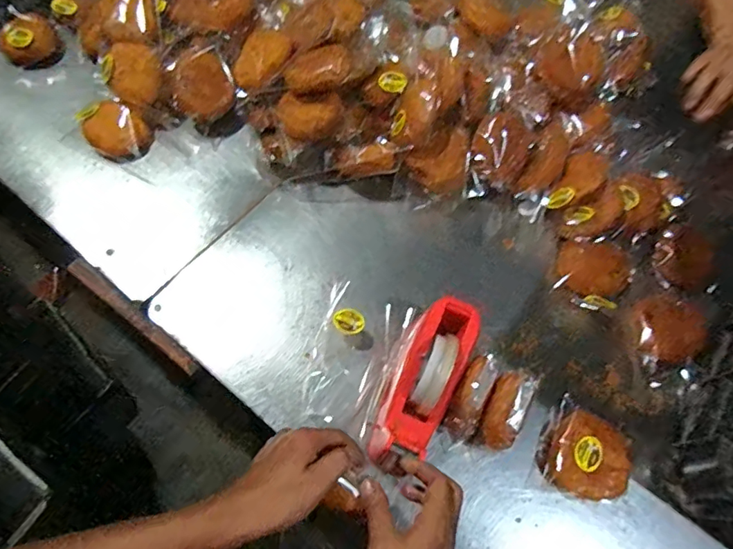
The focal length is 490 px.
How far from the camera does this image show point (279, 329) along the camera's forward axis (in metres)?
0.662

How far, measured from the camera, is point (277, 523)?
0.404m

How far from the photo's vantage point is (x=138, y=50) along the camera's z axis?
70.8cm

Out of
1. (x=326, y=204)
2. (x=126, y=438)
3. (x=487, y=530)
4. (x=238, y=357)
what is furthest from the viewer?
(x=126, y=438)

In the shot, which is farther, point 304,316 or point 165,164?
point 165,164

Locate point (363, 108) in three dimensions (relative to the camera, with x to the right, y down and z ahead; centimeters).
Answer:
(-0.5, -24.8, 73.3)

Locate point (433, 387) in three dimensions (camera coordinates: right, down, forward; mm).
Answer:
(73, 124, 541)

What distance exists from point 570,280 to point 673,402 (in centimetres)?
20.2

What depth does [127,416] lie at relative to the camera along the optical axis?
3.988 feet

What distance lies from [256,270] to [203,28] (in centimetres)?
40.0

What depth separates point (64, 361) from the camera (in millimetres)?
1112

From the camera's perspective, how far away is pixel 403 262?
27.73 inches

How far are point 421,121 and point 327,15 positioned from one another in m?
0.221

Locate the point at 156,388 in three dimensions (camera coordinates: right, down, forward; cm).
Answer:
(-53.8, 29.3, 124.1)

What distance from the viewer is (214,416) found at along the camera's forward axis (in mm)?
1288

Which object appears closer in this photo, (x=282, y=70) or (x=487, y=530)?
(x=487, y=530)

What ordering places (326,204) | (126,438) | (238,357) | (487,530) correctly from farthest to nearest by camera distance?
(126,438) → (326,204) → (238,357) → (487,530)

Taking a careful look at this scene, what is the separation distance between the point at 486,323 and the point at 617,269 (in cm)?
20.8

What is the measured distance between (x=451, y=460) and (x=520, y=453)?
0.089 metres

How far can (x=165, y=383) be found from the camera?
4.116 feet

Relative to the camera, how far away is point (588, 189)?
2.286ft

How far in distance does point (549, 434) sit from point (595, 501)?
0.285ft
